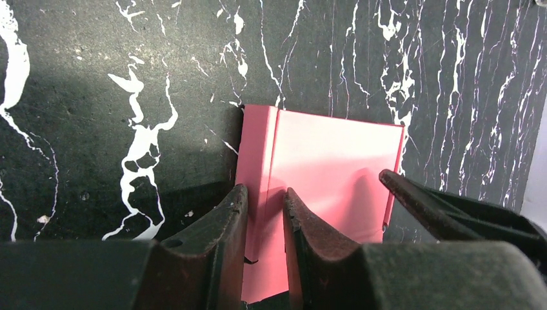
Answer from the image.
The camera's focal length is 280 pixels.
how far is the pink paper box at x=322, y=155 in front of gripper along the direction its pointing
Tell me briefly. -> I'd say 0.8 inches.
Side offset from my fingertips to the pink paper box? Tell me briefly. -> Probably 1.3 inches to the right.
